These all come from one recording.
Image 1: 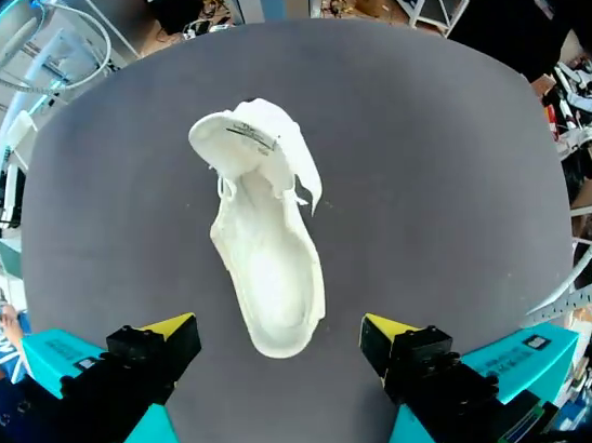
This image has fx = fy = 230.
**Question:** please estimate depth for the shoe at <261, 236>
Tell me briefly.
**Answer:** Roughly 19.7 cm from the viewpoint.

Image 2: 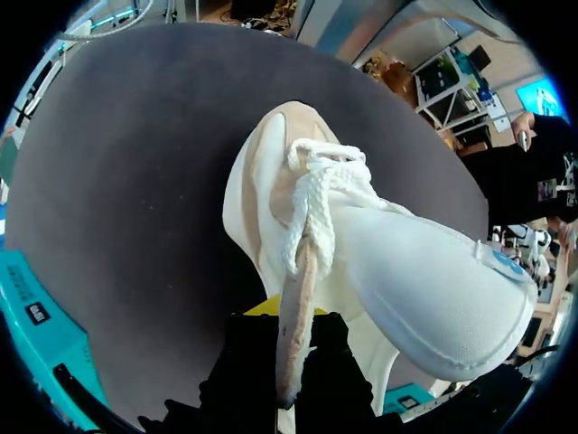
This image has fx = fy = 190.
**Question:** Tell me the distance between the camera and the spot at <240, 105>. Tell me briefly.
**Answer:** Close to 22.1 cm.

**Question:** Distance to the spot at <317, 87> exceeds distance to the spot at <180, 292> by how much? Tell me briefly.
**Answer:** by 5.5 cm

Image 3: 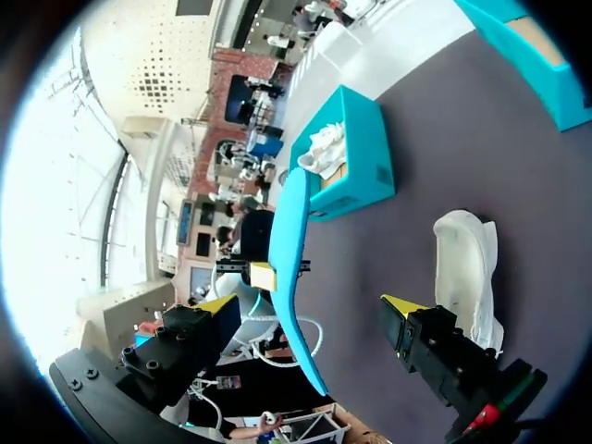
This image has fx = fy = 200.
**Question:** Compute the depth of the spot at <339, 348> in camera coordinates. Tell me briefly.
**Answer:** Looks like 51.7 cm.

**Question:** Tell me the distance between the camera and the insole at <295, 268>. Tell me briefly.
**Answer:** About 14.9 cm from the camera.

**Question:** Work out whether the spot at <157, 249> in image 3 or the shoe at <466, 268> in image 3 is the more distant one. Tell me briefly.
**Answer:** The spot at <157, 249> in image 3 is more distant.

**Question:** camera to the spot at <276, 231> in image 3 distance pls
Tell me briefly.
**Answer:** I'd estimate 20.8 cm.

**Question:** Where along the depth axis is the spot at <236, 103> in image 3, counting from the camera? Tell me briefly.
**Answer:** Its depth is about 514.1 cm.

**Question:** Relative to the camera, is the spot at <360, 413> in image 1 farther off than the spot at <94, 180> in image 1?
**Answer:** No

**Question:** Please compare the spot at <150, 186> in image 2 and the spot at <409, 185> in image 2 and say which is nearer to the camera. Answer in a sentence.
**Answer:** The spot at <150, 186> in image 2 is closer to the camera.

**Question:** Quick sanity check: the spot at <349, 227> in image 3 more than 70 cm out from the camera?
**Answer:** No

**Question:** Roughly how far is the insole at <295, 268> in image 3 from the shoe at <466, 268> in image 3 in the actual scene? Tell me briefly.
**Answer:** I get 22.5 cm.

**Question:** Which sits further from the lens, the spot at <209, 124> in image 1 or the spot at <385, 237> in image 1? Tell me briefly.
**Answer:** I think the spot at <385, 237> in image 1.

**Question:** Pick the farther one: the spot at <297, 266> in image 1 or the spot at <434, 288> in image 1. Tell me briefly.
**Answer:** Probably the spot at <434, 288> in image 1.

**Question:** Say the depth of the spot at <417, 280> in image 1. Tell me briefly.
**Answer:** About 26.9 cm.

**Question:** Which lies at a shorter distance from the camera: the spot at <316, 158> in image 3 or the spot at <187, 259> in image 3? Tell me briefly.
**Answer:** The spot at <316, 158> in image 3 is closer.

